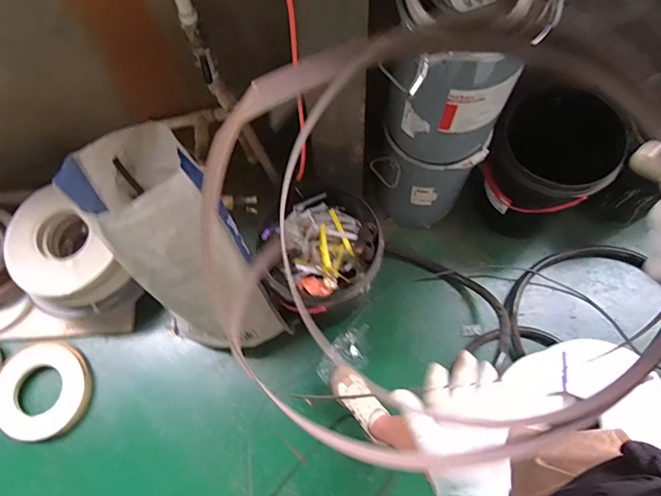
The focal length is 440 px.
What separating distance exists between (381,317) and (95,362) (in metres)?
0.962

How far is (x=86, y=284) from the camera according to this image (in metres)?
1.335

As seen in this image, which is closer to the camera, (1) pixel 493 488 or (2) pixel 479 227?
(1) pixel 493 488

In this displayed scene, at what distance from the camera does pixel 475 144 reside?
120.3cm

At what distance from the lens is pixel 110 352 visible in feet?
4.728

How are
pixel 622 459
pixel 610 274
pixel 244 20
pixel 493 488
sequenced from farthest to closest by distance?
pixel 610 274
pixel 244 20
pixel 622 459
pixel 493 488

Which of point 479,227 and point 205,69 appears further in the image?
point 479,227

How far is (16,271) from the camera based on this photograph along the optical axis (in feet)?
4.266

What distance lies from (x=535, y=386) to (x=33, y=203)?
155.4 cm

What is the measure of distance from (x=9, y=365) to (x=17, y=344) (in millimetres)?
90

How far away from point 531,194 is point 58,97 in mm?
1428

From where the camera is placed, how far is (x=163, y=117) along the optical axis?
1439 millimetres

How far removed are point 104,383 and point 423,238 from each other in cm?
117.3

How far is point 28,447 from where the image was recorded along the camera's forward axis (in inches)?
51.29

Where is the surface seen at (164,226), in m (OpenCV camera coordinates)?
(-0.367, -0.042, 0.980)

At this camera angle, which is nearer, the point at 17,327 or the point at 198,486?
the point at 198,486

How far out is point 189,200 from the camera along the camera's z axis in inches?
37.90

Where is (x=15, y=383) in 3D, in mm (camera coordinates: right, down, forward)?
(-1000, 434, 1353)

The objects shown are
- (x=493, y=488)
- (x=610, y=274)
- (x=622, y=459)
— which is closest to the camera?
(x=493, y=488)

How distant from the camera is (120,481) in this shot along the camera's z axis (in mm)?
1290

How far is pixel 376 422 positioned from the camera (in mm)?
1209

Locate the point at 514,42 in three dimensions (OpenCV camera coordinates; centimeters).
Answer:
(15.3, -16.8, 38.7)

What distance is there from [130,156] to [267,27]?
0.461m
